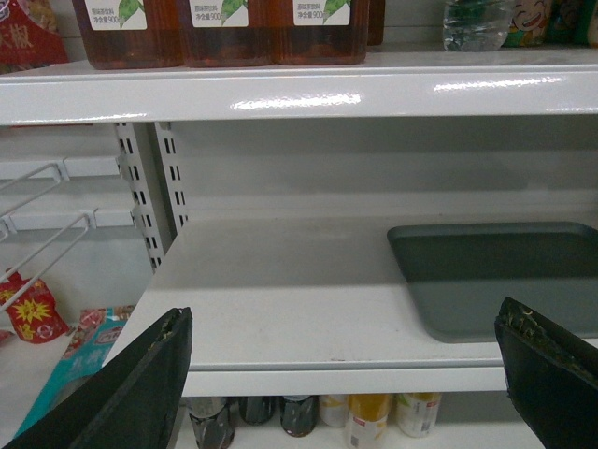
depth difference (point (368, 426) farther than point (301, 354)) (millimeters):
144
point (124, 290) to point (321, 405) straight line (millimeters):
453
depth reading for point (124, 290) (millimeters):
769
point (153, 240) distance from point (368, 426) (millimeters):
494
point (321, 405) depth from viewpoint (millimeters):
627
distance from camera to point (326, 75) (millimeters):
242
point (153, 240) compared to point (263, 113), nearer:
point (263, 113)
